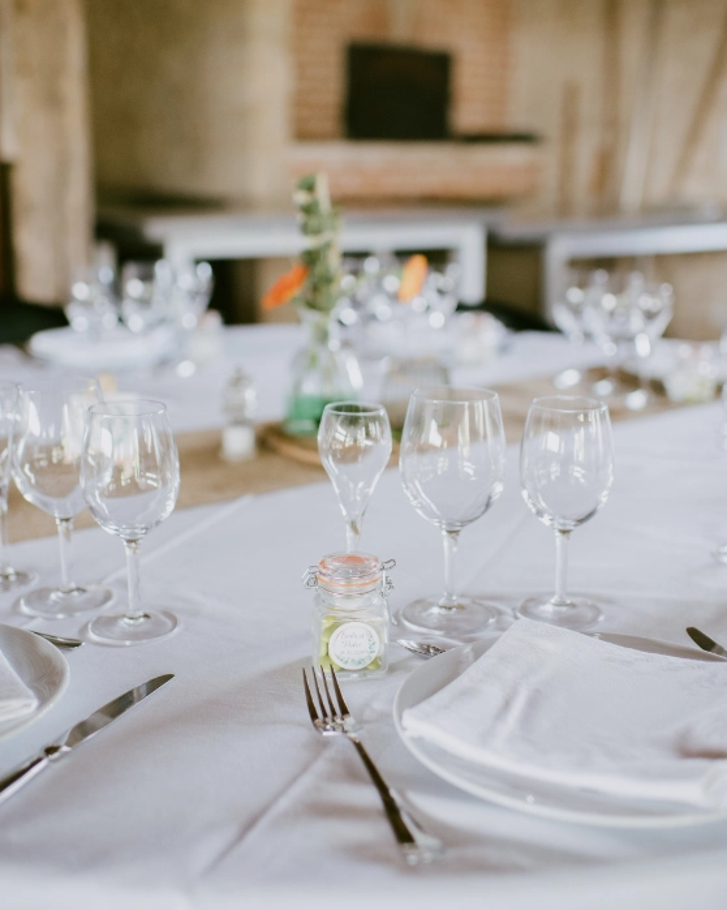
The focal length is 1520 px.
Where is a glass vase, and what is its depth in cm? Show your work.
Pixel: (319, 374)
Endpoints: (306, 434), (332, 313)
Span in pixels = √((332 - 306)² + (434 - 313)²) = 124 px
Real span ≈ 15.1 cm
Depth = focal length · real span / span in pixels = 1520 · 15.1 / 124 = 185.1 cm
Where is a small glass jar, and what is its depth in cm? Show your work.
Pixel: (351, 614)
Endpoints: (348, 553), (353, 678)
Span in pixels = √((353 - 348)² + (678 - 553)²) = 125 px
Real span ≈ 9.9 cm
Depth = focal length · real span / span in pixels = 1520 · 9.9 / 125 = 120.4 cm
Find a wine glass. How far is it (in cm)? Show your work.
Pixel: (451, 489)
Endpoints: (451, 635), (454, 390)
Span in pixels = √((454 - 451)² + (635 - 390)²) = 245 px
Real span ≈ 21.0 cm
Depth = focal length · real span / span in pixels = 1520 · 21.0 / 245 = 130.3 cm
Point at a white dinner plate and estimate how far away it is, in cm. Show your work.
Pixel: (102, 348)
Endpoints: (28, 348), (173, 348)
Span in pixels = 173 - 28 = 145 px
Real span ≈ 22.3 cm
Depth = focal length · real span / span in pixels = 1520 · 22.3 / 145 = 233.8 cm
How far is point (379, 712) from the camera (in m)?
1.16
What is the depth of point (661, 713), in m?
1.11
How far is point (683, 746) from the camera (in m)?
1.07
